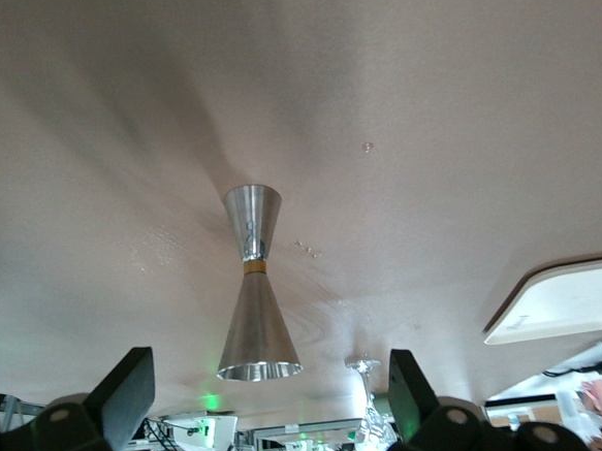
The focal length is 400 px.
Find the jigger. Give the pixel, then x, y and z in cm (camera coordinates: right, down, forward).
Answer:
(256, 283), at (-2.7, 3.5, 24.2)

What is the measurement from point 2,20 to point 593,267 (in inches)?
20.54

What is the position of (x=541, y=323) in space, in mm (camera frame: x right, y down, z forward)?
(382, 156, 637)

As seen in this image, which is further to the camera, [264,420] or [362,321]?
[264,420]

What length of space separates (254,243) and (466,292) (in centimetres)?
32.2

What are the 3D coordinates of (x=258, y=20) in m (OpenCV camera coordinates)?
(-0.018, -0.085, 0.164)

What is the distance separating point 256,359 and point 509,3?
7.87 inches

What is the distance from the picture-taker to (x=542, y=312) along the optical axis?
57.7cm

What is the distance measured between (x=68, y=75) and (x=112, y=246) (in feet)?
0.539

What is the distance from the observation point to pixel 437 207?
306mm

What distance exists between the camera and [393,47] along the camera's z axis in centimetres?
18.1

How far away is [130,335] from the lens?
20.13 inches

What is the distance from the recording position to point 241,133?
22.1cm

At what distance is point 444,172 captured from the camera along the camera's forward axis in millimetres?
268

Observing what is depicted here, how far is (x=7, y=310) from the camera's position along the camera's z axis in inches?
15.87

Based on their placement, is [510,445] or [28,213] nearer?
[510,445]

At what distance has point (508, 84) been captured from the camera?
0.674 ft

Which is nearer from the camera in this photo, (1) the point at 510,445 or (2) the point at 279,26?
(1) the point at 510,445
